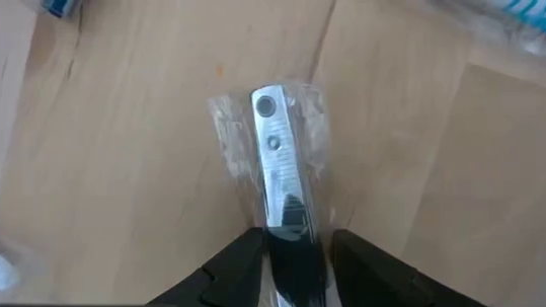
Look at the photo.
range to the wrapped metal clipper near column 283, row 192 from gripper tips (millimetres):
20
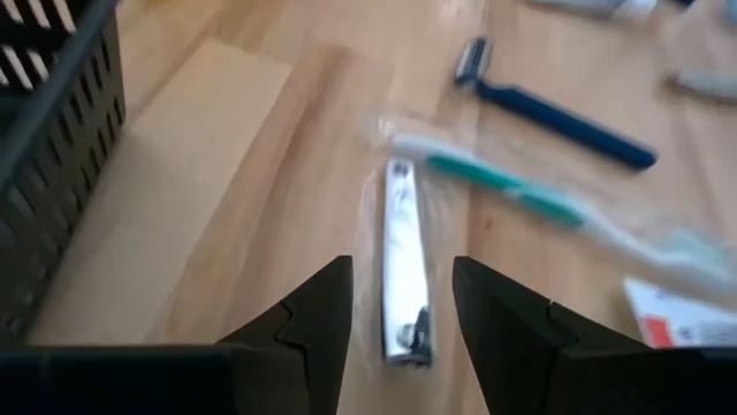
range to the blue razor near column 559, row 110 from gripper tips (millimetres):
142
